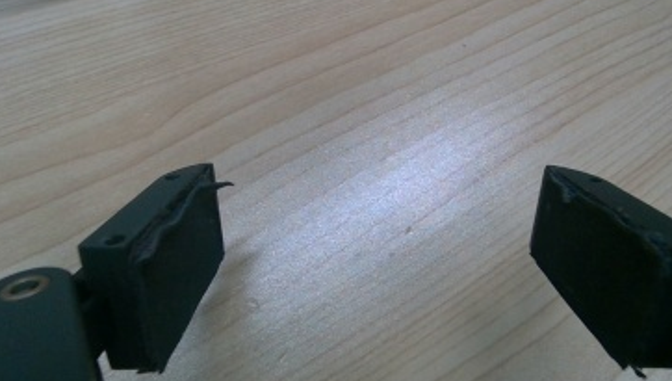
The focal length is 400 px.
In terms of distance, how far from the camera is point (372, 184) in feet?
0.427

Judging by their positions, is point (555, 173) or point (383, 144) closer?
point (555, 173)

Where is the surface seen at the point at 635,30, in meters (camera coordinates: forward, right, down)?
(0.173, 0.133, -0.071)

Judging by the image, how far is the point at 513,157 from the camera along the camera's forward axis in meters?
0.138

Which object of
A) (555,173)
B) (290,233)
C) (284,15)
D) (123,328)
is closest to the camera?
(123,328)

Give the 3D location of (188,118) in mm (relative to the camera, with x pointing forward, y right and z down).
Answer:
(137, -49, -24)

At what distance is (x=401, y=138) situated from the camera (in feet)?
0.456

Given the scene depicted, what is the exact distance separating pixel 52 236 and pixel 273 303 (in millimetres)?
66

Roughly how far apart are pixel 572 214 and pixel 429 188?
5.1cm

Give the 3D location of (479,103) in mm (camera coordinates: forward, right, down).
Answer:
(148, 54, -33)

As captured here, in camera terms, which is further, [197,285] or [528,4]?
[528,4]

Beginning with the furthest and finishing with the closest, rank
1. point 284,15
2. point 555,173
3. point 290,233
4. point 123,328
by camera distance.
point 284,15 → point 290,233 → point 555,173 → point 123,328

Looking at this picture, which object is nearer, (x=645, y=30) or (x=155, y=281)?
(x=155, y=281)

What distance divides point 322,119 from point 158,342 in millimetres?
89

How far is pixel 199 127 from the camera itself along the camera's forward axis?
0.445 ft

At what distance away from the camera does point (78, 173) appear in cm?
12.6

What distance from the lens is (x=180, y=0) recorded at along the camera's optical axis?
16.1 centimetres

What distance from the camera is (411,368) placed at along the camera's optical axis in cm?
10.6

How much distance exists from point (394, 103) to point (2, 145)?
127 millimetres

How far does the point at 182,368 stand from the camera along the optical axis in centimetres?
10.4

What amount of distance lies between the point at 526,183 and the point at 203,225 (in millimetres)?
104

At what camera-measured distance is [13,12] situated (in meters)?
0.153

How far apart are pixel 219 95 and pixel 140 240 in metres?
0.083
